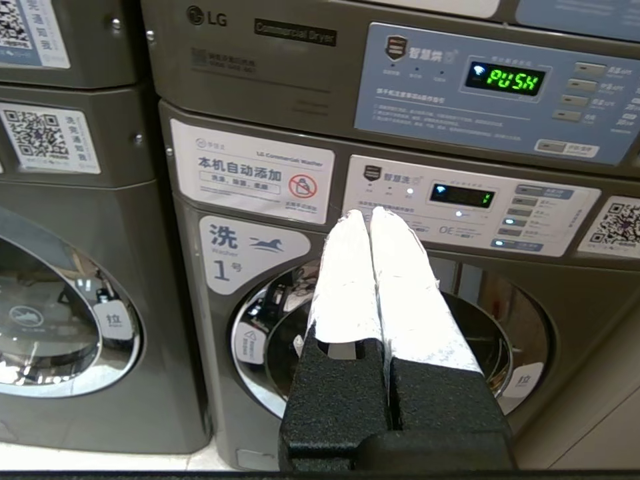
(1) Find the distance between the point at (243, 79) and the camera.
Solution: 17.2 in.
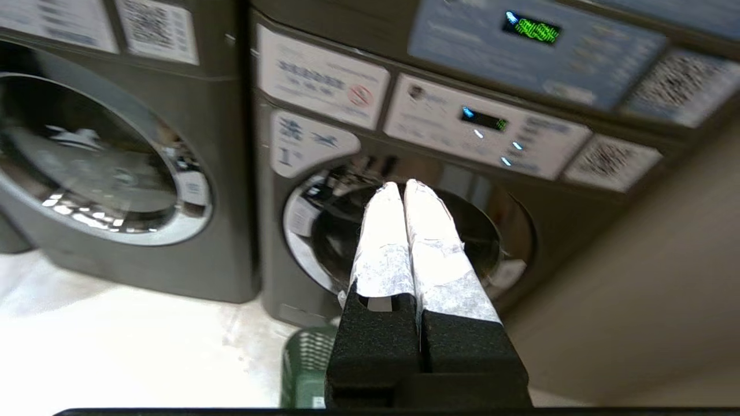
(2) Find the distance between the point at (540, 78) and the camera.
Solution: 19.0 in.
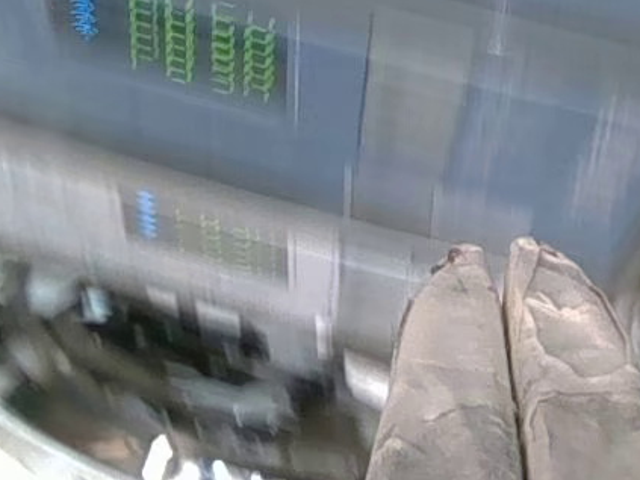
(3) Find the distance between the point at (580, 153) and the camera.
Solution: 11.5 in.
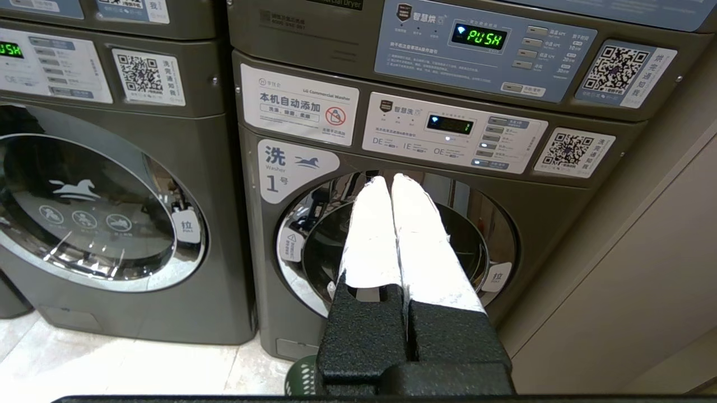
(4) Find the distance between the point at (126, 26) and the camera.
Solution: 21.2 in.
